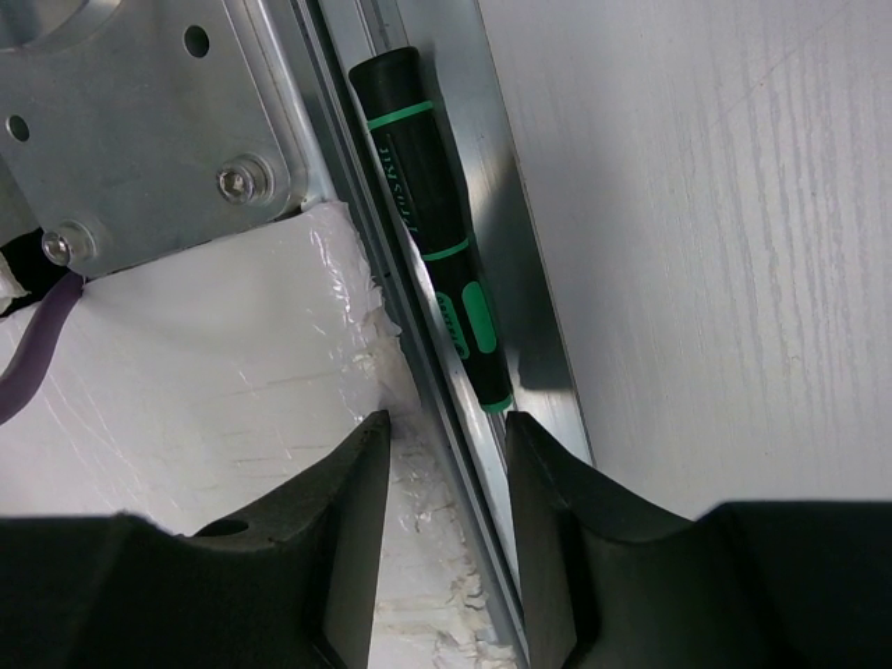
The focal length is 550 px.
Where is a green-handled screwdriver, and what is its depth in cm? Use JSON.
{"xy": [397, 108], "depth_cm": 12.5}
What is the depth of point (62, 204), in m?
0.140
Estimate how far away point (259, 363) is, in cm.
15.2
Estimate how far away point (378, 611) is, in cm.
18.0
